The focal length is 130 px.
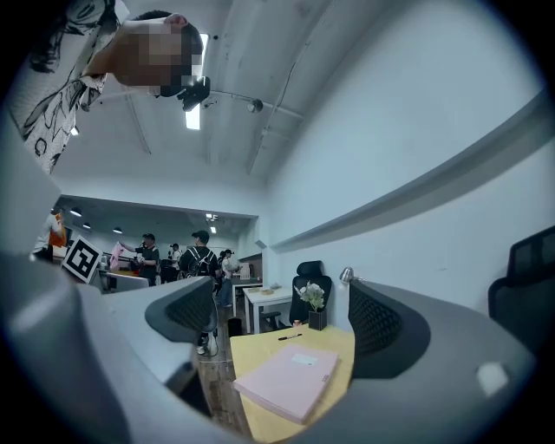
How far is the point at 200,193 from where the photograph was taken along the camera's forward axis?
2355 millimetres

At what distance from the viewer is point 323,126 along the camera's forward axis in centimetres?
123.5

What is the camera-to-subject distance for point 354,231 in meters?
1.008

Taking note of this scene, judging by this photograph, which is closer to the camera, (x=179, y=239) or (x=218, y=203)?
(x=218, y=203)

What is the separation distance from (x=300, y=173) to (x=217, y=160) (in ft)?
6.248

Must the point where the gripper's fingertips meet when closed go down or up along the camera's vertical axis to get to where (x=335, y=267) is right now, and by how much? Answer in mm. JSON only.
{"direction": "down", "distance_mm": 418}

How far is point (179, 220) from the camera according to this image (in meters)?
4.741

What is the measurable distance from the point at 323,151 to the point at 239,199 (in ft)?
6.307

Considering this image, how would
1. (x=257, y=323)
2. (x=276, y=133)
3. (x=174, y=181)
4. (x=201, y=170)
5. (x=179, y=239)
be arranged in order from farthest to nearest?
(x=179, y=239)
(x=201, y=170)
(x=174, y=181)
(x=276, y=133)
(x=257, y=323)

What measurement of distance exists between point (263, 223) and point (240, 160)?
1.479m

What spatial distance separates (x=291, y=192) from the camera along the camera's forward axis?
5.898 ft

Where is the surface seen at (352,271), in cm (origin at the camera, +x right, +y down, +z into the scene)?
(30.9, 22.1, 47.5)

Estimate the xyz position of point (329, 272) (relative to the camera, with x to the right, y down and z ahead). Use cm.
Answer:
(51.9, 54.8, 121.2)

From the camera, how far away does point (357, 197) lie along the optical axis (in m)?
0.844

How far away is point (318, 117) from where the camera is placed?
1.303 metres

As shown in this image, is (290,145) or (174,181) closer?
(290,145)

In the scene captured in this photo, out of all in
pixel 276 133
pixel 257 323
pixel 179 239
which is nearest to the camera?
pixel 257 323

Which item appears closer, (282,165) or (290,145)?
(290,145)

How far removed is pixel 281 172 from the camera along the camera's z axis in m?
2.213

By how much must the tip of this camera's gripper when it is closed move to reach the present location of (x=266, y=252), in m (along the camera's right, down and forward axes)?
(-0.196, 0.608, 2.347)

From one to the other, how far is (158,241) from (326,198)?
621.5 cm

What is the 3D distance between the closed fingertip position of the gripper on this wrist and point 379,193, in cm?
89.3

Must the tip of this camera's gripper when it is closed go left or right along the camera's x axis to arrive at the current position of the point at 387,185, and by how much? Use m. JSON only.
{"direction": "right", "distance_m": 0.666}

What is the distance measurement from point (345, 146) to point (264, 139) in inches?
59.58

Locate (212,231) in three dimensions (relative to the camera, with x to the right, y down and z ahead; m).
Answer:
(-2.749, 0.590, 5.270)

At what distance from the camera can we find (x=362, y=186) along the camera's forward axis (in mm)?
814

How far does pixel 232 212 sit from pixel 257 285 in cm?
175.9
